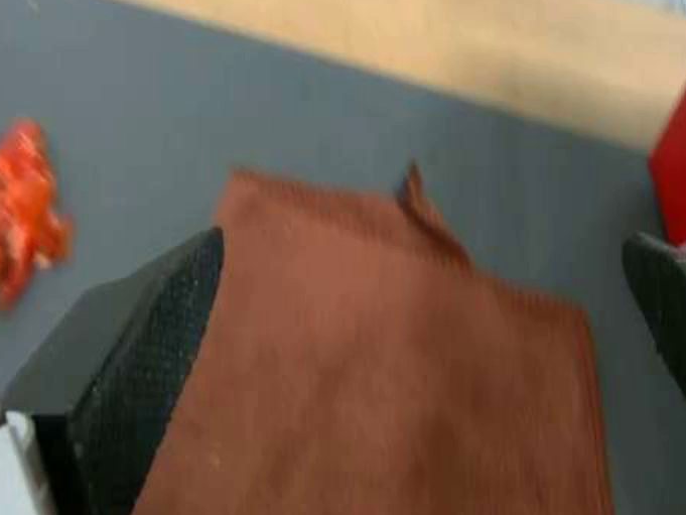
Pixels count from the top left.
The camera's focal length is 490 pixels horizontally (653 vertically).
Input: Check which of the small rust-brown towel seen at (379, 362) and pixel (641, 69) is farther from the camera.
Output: pixel (641, 69)
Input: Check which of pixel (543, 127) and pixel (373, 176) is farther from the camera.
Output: pixel (543, 127)
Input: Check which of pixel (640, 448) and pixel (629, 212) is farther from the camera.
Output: pixel (629, 212)
